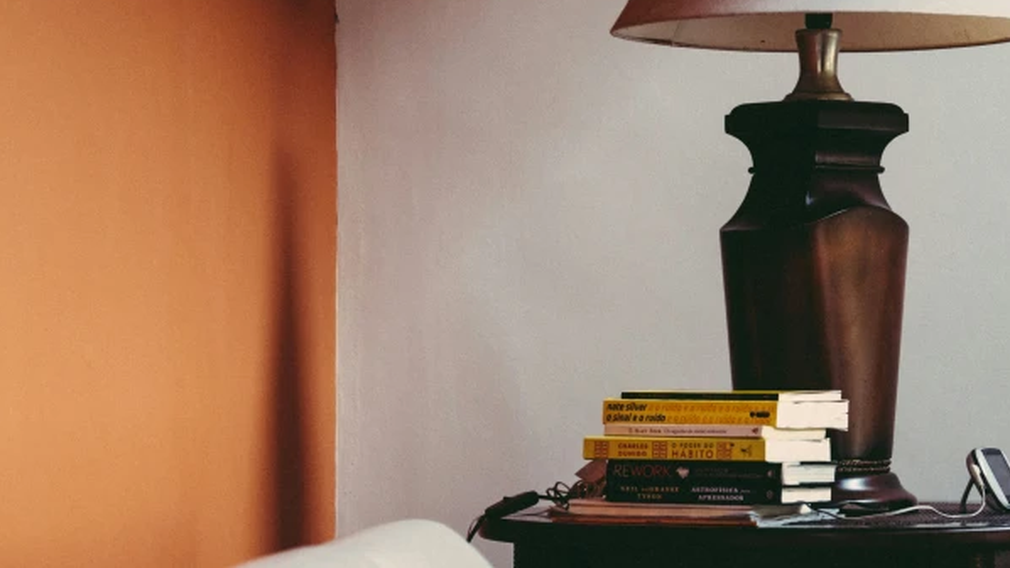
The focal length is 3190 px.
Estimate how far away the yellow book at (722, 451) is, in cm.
373.9
